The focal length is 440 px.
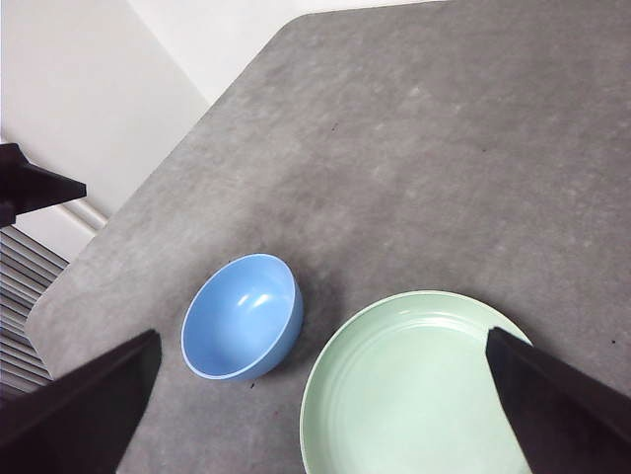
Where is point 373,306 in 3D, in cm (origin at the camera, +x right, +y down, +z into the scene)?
(4.5, 6.4, 40.4)

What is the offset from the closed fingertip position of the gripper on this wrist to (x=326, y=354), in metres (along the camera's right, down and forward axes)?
(0.002, 0.076, 0.274)

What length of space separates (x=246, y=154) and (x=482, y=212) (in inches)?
15.64

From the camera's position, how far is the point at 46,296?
734mm

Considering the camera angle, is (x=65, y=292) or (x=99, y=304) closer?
(x=99, y=304)

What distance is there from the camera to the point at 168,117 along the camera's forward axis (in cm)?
137.7

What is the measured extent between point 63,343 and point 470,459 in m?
0.57

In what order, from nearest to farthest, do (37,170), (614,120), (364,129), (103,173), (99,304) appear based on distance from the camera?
(37,170), (614,120), (364,129), (99,304), (103,173)

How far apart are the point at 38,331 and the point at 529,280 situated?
27.29 inches

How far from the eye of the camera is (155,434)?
0.47 meters

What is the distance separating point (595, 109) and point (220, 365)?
0.46 m

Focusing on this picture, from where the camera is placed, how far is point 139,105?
131.2cm

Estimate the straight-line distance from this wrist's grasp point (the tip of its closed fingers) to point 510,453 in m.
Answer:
0.26

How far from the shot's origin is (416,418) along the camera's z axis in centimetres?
35.6

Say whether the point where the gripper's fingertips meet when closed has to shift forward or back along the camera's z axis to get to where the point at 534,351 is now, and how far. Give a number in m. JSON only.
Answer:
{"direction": "back", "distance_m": 0.018}

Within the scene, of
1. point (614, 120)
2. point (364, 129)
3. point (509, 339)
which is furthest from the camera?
point (364, 129)

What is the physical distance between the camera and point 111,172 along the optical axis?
4.455 feet

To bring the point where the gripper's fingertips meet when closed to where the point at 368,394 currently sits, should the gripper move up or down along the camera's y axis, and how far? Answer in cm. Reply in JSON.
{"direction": "down", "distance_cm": 10.7}

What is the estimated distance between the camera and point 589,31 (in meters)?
0.52

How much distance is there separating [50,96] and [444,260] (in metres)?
1.18

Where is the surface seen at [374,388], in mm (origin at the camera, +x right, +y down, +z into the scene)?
(44, 131, 383)

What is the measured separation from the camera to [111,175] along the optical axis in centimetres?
136.1

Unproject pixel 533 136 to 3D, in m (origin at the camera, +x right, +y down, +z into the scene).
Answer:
(0.219, -0.103, 0.465)

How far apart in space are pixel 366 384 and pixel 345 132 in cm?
35.7

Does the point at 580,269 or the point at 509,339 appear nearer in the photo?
the point at 509,339

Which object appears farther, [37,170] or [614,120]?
[614,120]

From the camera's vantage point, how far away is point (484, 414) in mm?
337
